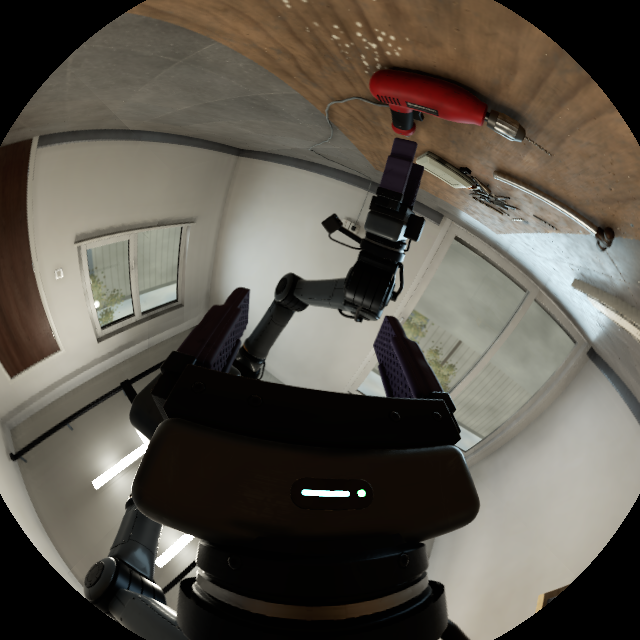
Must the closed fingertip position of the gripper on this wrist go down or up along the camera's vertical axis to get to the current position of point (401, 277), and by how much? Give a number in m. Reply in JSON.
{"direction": "up", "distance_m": 0.063}

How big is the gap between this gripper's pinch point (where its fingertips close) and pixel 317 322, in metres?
2.13

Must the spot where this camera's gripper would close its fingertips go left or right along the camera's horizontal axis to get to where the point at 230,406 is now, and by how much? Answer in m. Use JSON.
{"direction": "left", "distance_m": 0.022}

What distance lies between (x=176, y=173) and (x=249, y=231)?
3.572 ft

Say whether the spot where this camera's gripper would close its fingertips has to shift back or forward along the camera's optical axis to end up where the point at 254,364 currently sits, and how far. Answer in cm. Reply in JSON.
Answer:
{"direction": "forward", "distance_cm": 51.8}

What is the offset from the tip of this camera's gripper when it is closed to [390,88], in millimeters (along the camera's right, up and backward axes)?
(103, 327, -20)

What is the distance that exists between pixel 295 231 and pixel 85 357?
2793 mm

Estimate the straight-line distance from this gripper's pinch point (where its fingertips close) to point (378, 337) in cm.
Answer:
4.7

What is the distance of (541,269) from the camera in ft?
2.44

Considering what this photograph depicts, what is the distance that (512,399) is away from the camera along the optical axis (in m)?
2.96

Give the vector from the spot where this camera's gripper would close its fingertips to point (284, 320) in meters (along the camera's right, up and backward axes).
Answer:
(-0.102, -0.002, -0.492)

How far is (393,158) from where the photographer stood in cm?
20.0

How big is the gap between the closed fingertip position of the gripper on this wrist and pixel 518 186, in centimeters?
52.7

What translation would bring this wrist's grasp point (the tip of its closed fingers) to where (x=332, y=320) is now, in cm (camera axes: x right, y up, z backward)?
(12.8, -0.6, -204.1)

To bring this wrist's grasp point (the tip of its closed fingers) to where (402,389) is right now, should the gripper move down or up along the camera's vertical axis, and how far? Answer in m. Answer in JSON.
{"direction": "down", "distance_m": 0.038}

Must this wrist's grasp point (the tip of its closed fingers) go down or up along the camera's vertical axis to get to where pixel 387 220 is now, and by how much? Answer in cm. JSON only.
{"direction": "up", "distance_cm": 12.4}

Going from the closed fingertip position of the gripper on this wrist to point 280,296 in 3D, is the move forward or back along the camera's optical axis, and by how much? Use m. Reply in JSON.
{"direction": "forward", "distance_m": 0.446}

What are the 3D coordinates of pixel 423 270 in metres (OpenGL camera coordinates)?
(0.847, 0.405, -1.630)

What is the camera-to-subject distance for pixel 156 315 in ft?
7.56

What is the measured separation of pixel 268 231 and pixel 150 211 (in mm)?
1300
